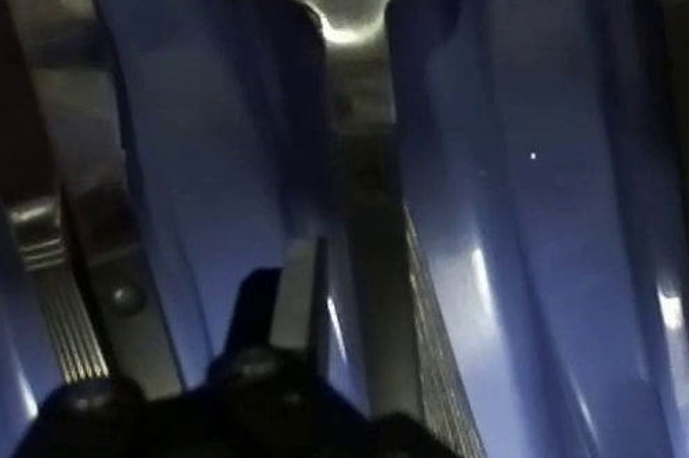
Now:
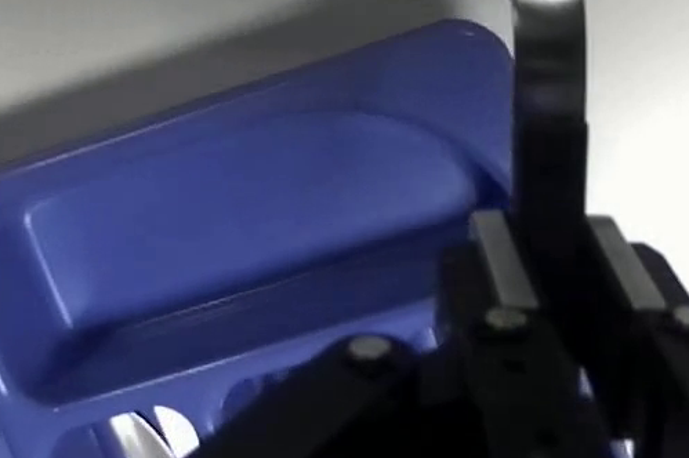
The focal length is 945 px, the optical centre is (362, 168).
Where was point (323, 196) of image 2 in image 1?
out of view
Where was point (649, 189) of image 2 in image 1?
out of view
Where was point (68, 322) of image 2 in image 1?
out of view
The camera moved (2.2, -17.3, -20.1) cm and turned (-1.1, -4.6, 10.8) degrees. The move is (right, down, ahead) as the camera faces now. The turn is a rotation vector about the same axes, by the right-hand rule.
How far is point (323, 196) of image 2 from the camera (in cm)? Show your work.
Match in image 1: out of view, so can't triangulate
Depth ≈ 36.4 cm
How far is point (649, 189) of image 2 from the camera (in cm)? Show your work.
Match in image 1: out of view, so can't triangulate
Depth ≈ 36.1 cm
